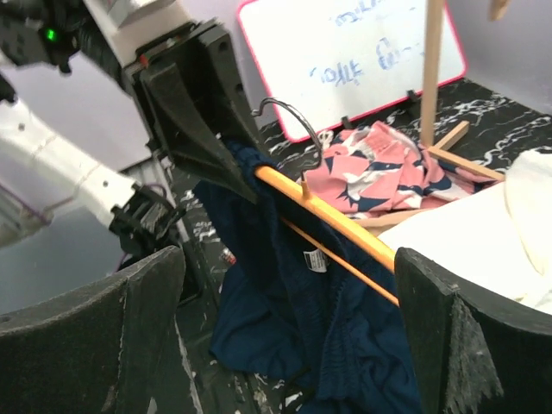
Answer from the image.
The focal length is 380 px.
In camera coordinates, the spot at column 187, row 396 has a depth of 48 centimeters.
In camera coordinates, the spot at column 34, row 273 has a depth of 71 centimeters.
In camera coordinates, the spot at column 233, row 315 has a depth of 51 centimeters.
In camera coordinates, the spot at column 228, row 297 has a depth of 54 centimeters.
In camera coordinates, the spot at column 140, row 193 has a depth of 55 centimeters.
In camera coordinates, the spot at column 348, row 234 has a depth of 23 centimeters.
